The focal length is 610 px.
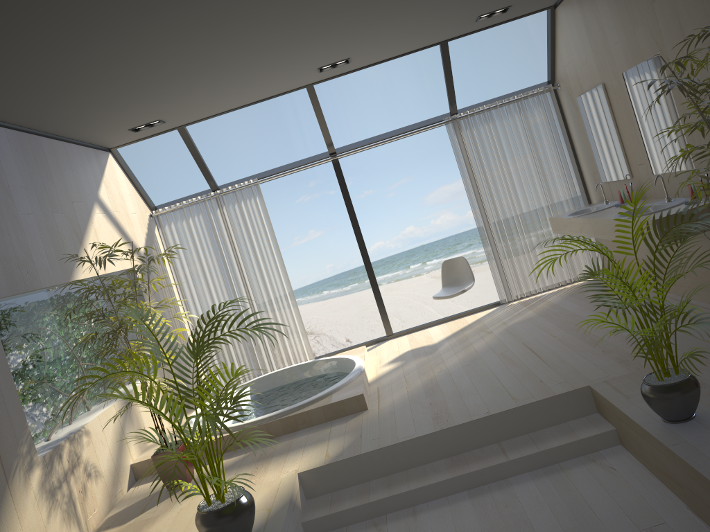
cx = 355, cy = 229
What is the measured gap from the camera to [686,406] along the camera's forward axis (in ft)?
9.21

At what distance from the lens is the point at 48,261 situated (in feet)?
14.2

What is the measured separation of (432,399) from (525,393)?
0.70m

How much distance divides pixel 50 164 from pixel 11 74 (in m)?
1.39

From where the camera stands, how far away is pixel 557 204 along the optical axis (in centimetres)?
653

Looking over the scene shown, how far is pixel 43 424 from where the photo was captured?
3785mm

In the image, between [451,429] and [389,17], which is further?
[389,17]

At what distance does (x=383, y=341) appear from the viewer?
263 inches

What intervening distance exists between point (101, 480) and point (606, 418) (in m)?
3.27

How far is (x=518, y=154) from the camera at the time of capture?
6483mm

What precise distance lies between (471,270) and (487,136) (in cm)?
144

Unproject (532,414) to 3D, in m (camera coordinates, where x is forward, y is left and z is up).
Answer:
(3.67, -1.06, -1.11)

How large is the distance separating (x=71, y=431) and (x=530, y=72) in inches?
574

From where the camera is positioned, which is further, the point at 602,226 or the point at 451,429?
the point at 602,226

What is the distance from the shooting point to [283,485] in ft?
11.8

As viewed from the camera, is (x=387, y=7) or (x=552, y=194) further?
(x=552, y=194)

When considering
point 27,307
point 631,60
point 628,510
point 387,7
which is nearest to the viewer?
point 628,510

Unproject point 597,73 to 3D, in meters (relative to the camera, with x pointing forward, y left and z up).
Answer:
(5.45, -2.15, 1.39)

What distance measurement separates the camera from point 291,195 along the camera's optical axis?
16777 millimetres

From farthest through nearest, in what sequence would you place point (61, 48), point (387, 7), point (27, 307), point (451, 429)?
point (387, 7) > point (27, 307) > point (451, 429) > point (61, 48)

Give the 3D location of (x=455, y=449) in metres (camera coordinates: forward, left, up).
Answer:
(3.69, -0.60, -1.32)

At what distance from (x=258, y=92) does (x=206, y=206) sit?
155 centimetres

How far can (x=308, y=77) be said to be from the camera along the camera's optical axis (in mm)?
5695
